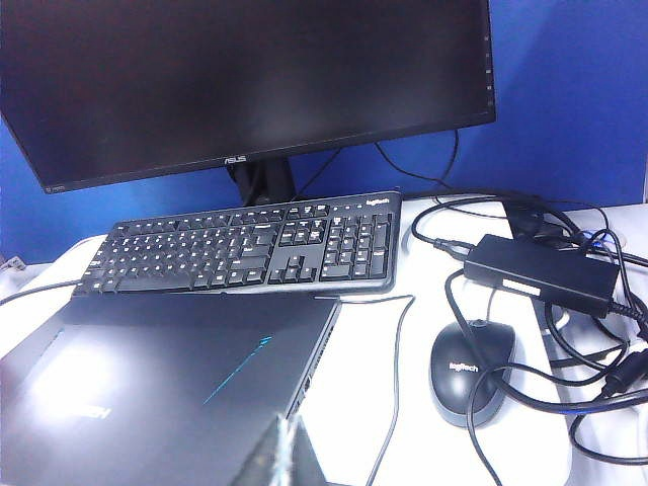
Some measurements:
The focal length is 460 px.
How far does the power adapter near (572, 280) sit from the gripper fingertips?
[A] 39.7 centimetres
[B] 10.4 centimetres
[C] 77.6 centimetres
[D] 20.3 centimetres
A
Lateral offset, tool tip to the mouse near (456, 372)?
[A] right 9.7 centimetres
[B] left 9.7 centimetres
A
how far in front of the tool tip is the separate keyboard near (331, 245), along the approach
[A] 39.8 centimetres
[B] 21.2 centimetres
A
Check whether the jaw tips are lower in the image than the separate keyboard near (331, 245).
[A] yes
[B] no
A
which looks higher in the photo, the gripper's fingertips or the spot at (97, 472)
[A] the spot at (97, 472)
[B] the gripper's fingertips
B
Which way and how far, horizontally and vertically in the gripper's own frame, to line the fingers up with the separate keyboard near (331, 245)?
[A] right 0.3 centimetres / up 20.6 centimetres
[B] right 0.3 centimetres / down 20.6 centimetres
B
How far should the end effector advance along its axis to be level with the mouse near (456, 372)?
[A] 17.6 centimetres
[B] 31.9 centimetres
A
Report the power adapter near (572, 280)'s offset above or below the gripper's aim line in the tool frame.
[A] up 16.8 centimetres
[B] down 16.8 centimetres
B
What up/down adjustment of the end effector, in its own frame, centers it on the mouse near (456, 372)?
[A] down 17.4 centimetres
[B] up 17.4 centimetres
A
